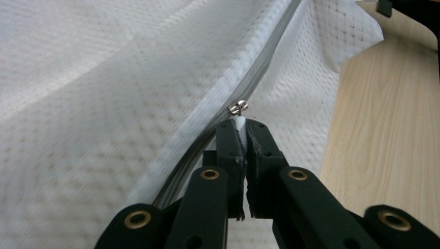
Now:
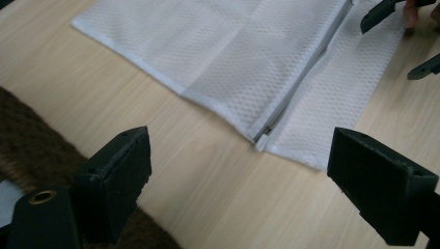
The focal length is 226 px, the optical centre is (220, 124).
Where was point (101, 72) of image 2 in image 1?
out of view
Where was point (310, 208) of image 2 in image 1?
out of view
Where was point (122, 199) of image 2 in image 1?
on the gripper
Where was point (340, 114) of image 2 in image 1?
hidden
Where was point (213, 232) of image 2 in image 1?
out of view
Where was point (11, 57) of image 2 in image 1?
out of view
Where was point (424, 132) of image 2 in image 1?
[381, 180]
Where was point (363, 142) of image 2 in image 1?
on the gripper
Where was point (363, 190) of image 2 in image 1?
on the gripper
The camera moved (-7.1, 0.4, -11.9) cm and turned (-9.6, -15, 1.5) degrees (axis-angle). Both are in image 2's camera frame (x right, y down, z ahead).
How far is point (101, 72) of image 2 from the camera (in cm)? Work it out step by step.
In image 1: out of view, so can't triangulate
Depth by eye ≈ 28.1 cm
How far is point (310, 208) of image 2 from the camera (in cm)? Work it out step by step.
In image 1: out of view, so can't triangulate
Depth by eye ≈ 22.5 cm
